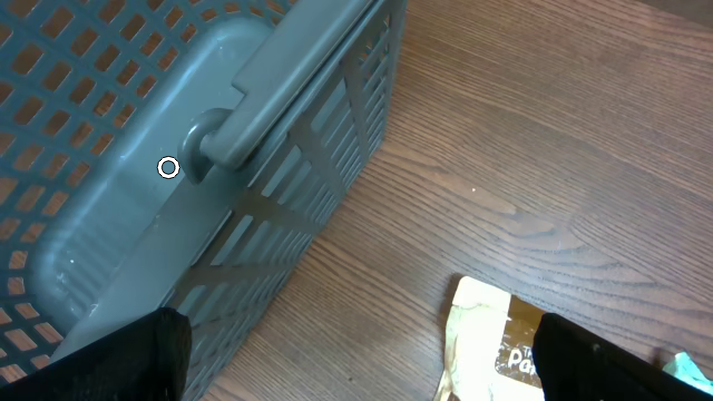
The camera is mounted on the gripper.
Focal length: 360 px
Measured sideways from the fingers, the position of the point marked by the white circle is 19.8 cm to the left.
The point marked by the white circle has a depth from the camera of 37.5 cm.
